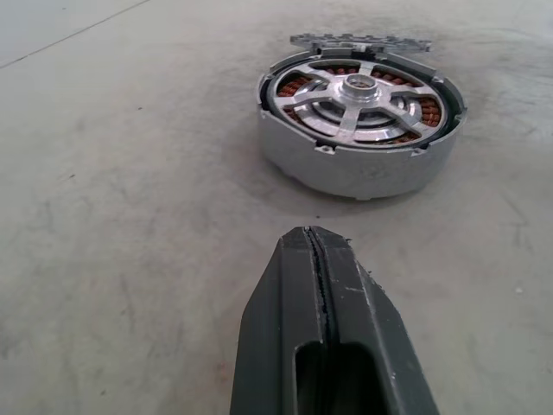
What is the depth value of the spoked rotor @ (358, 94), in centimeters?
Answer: about 14.6 cm
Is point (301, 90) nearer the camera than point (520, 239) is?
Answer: no
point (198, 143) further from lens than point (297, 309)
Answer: yes
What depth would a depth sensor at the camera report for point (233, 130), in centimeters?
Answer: about 17.7 cm
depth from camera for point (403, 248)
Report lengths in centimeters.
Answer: about 12.6 cm
